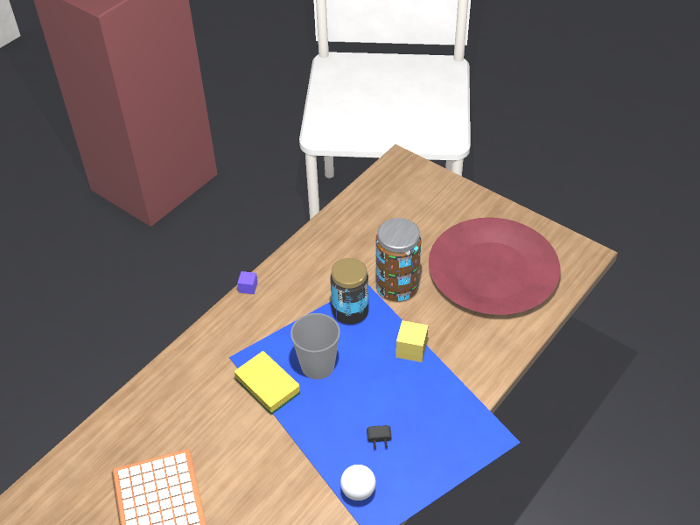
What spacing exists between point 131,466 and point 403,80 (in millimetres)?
1425

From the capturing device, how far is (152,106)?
266.5cm

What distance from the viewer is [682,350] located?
2.560m

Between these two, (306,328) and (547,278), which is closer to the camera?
(306,328)

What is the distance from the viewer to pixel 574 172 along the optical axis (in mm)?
3036

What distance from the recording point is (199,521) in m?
1.518

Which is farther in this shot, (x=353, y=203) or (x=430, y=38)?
(x=430, y=38)

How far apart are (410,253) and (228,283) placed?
1.116 m

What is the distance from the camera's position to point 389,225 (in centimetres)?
175.8

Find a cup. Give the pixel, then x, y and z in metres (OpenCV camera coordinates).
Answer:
[316, 339], at (-0.061, 0.138, 1.724)

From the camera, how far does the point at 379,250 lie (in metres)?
1.750

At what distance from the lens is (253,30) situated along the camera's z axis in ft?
11.804

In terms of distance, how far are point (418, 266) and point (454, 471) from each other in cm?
39.8

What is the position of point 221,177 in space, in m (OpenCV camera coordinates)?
(-0.409, -0.272, 3.055)

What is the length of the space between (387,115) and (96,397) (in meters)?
1.060

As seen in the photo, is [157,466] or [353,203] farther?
[353,203]

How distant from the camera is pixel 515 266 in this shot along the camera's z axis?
1.881 meters

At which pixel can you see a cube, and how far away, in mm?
[411,341], 1704 mm

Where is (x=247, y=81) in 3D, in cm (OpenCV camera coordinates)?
(-36.3, -63.8, 338.6)
